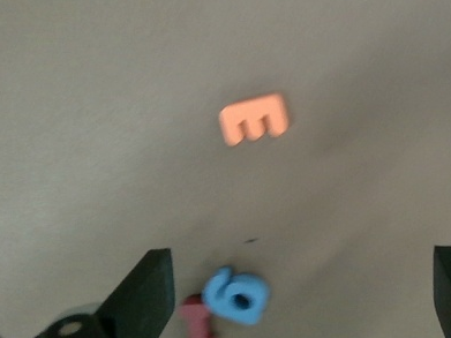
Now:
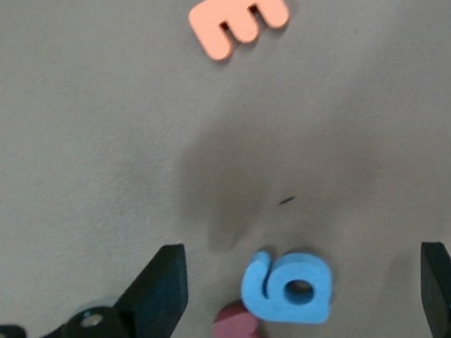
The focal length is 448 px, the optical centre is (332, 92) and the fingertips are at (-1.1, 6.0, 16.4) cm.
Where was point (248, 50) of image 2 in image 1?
[252, 143]
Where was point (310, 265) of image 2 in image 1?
[255, 286]
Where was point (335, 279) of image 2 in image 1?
[270, 297]
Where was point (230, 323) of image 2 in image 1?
[190, 308]
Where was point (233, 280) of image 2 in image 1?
[200, 281]
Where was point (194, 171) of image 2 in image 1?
[189, 214]
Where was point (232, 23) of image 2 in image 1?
[247, 124]
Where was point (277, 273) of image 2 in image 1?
[230, 286]
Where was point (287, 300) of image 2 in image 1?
[232, 305]
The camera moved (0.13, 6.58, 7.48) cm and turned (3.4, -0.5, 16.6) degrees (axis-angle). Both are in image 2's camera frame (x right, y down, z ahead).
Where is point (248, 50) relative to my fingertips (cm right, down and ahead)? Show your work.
In image 1: (252, 143)
Lens distortion: small
With the camera's turn undone = (252, 143) rotated by (-3.4, 0.5, -16.6) degrees = (277, 190)
Parallax in y = 190 - 50 = 140 px
Pixels from centre = 190 - 92 = 98 px
Depth = (focal length · move down - pixels from centre · move ahead) / parallax = (448 · 6.58 - 98 · 7.48) / 140 = (2947.84 - 733.04) / 140 = 2214.8 / 140 = 15.8 cm
Right of the camera = (x - centre x) · depth / focal length = (248 - 332) · 15.8 / 448 = -3.0 cm
Down from the camera = (y - centre y) · depth / focal length = (50 - 92) · 15.8 / 448 = -1.5 cm
Offset = (right, down, depth) - fingertips = (-3.0, -1.5, 15.8) - (-1.1, 6.0, 16.4) = (-1.9, -7.5, -0.6) cm
Is that point where the fingertips would close? no
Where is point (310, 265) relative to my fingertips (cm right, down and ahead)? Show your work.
In image 1: (255, 286)
Lens distortion: small
With the camera's turn undone = (255, 286) rotated by (-3.4, 0.5, -16.6) degrees = (321, 332)
Parallax in y = 332 - 265 = 67 px
Pixels from centre = 332 - 92 = 240 px
Depth = (focal length · move down - pixels from centre · move ahead) / parallax = (448 · 6.58 - 240 · 7.48) / 67 = (2947.84 - 1795.2) / 67 = 1152.64 / 67 = 17.2 cm
Right of the camera = (x - centre x) · depth / focal length = (310 - 332) · 17.2 / 448 = -0.8 cm
Down from the camera = (y - centre y) · depth / focal length = (265 - 92) · 17.2 / 448 = 6.6 cm
Offset = (right, down, depth) - fingertips = (-0.8, 6.6, 17.2) - (-1.1, 6.0, 16.4) = (0.3, 0.6, 0.8) cm
Is that point where the fingertips would close? maybe
